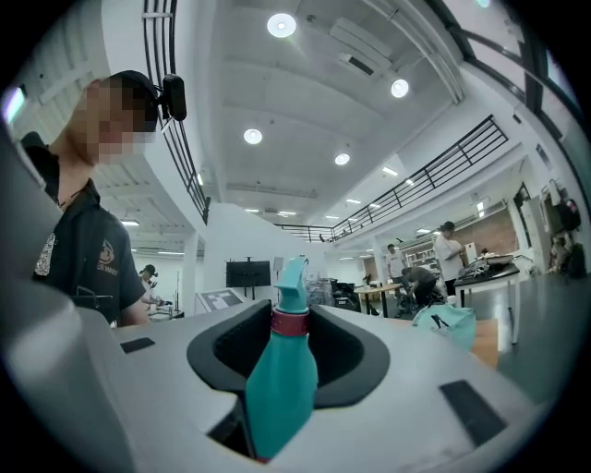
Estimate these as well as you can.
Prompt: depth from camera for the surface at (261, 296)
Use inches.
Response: Depth: 127.8 in.

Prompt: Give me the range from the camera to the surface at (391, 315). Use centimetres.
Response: Estimated at 236.8 cm.

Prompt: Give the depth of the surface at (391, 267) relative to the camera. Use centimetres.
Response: Maybe 272.6 cm.

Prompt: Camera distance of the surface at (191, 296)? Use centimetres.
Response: Around 215.9 cm.

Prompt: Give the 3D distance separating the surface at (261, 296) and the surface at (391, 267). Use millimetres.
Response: ~3133 mm

